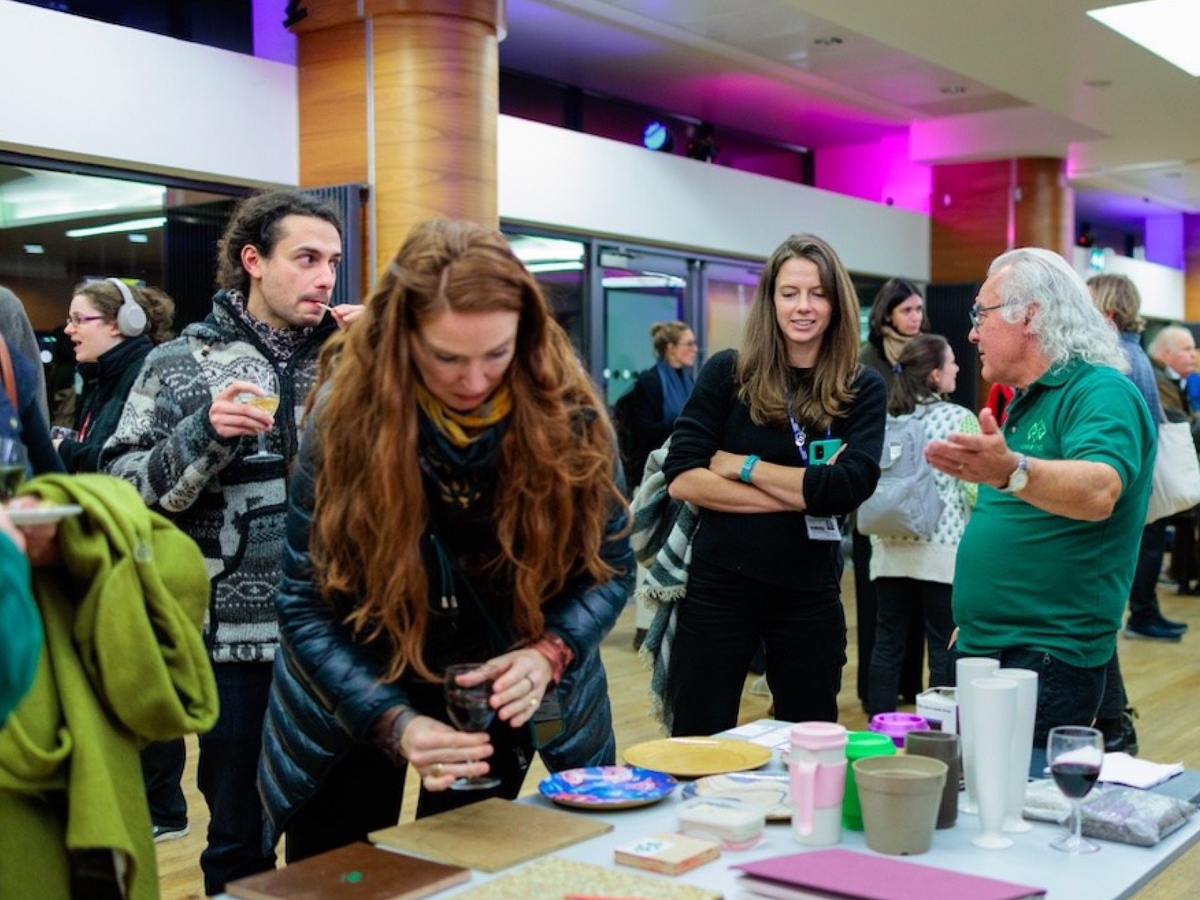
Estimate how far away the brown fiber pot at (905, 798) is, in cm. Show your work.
Edge pixels: (900, 753), (900, 856)
Physical size ≈ 12.2 cm
Apparent size = 856 - 753 = 103 px
Focal length ≈ 1340 px
Depth = focal length · physical size / apparent size = 1340 · 12.2 / 103 = 158.7 cm
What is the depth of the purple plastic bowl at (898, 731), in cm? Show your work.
Edge pixels: (868, 728), (929, 728)
Physical size ≈ 8.8 cm
Apparent size = 929 - 868 = 61 px
Depth = focal length · physical size / apparent size = 1340 · 8.8 / 61 = 193.3 cm
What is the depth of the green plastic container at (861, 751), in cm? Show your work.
Edge pixels: (873, 731), (858, 830)
Physical size ≈ 13.2 cm
Apparent size = √((873 - 858)² + (830 - 731)²) = 100 px
Depth = focal length · physical size / apparent size = 1340 · 13.2 / 100 = 176.9 cm
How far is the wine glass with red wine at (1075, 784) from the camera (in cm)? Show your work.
Edge pixels: (1075, 726), (1075, 852)
Physical size ≈ 15.2 cm
Apparent size = 852 - 726 = 126 px
Depth = focal length · physical size / apparent size = 1340 · 15.2 / 126 = 161.7 cm
